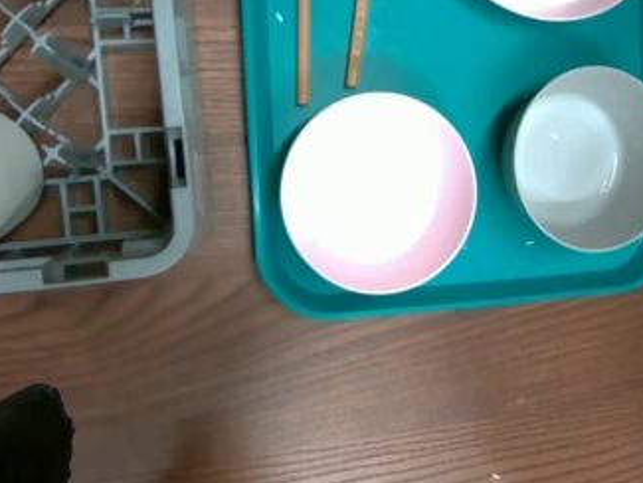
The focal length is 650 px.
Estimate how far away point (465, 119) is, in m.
0.443
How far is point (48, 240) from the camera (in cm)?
37.2
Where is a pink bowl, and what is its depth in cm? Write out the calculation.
Pixel: (378, 189)
Edges: (378, 94), (378, 293)
Span in the image = 293 − 94 = 199 px
True span ≈ 11.9 cm
Depth = focal length × true span ÷ span in the image = 650 × 11.9 ÷ 199 = 38.9 cm
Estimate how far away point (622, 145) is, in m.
0.458
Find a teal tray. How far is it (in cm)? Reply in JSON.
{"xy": [461, 54], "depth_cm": 44.1}
